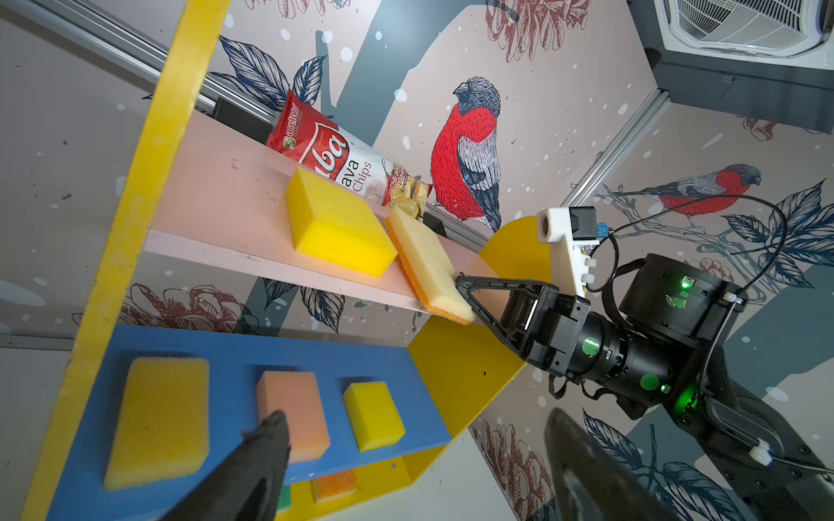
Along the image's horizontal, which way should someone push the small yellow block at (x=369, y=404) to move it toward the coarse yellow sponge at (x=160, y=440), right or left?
Left.
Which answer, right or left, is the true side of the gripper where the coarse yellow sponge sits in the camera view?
Left.
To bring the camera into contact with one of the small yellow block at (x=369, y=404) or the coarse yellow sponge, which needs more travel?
The small yellow block.
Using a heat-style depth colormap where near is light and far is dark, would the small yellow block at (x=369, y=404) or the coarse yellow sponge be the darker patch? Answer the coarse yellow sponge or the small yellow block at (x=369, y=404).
The small yellow block.
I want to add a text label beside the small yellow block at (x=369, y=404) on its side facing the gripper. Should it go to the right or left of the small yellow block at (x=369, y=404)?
Right.
